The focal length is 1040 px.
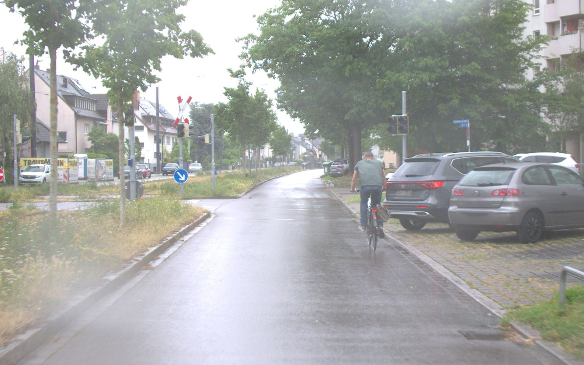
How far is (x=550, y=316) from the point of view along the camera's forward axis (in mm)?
10027

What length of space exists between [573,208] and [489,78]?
4146cm

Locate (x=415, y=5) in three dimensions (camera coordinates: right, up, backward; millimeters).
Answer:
(7397, 10126, -61496)

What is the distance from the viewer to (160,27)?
19742 millimetres

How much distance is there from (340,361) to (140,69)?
40.4 ft

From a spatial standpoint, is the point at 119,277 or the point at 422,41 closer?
the point at 119,277

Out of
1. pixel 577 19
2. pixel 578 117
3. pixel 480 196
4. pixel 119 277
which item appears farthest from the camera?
pixel 577 19

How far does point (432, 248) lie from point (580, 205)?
3.23 meters

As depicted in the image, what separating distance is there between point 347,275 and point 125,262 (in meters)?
3.01

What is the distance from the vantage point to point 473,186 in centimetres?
1885

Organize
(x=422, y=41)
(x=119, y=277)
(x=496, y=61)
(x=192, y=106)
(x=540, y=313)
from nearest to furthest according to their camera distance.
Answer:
(x=540, y=313) → (x=119, y=277) → (x=192, y=106) → (x=422, y=41) → (x=496, y=61)

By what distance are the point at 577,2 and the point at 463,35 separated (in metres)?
17.5

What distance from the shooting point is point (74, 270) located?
34.2 feet

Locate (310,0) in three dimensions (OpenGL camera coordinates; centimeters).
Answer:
(117, 1011, -5939)

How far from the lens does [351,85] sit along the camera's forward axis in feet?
201

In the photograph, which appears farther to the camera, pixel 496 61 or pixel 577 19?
pixel 577 19

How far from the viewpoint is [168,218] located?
21982 millimetres

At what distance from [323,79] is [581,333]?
2004 inches

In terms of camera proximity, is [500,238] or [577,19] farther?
[577,19]

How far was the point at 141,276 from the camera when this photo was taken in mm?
13648

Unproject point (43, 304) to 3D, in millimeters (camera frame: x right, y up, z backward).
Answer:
(-2281, -1157, -9632)

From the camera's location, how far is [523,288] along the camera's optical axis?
41.1ft

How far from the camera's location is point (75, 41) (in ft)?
46.5
